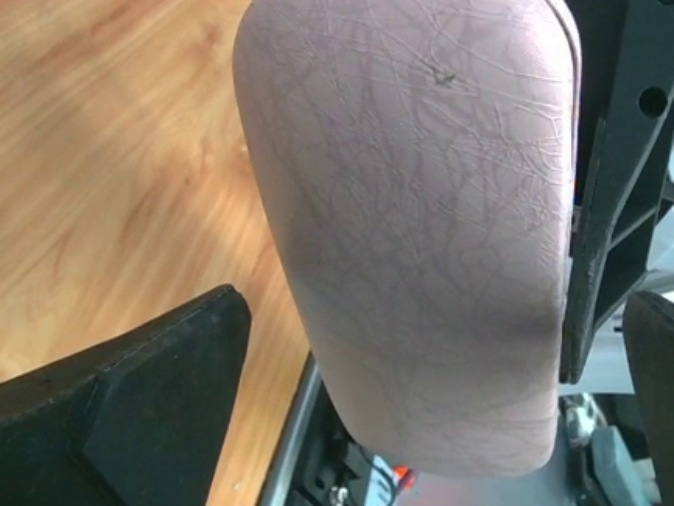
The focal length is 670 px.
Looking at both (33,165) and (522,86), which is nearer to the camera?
(522,86)

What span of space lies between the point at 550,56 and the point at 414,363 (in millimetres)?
80

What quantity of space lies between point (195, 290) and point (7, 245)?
11.8 centimetres

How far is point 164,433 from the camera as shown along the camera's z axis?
0.368 feet

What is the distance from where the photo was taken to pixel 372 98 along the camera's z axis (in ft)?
0.37

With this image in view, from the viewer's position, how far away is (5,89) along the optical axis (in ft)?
1.19

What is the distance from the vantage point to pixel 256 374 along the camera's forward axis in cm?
45.6

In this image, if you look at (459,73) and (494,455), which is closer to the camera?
(459,73)

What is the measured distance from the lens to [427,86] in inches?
4.31

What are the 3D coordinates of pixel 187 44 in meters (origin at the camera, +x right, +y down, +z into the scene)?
(-0.105, -0.150, 0.493)

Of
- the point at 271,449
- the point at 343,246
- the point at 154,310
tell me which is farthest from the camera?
the point at 271,449

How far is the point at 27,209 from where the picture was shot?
354mm

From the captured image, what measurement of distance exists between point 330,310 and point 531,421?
0.202ft

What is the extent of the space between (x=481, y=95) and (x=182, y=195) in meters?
0.36

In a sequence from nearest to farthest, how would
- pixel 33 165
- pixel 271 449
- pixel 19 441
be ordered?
pixel 19 441, pixel 33 165, pixel 271 449

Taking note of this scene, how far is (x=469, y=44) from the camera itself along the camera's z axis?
10.5 cm

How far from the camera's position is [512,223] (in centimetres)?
12.3

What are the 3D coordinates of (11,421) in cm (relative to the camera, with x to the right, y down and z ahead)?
(-3.5, 1.8, 7.9)

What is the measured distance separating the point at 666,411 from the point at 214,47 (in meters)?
0.47

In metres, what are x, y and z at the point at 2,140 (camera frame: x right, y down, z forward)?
(-0.163, -0.056, 0.354)

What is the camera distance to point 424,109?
0.366 ft

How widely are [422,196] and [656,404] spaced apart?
2.28 inches
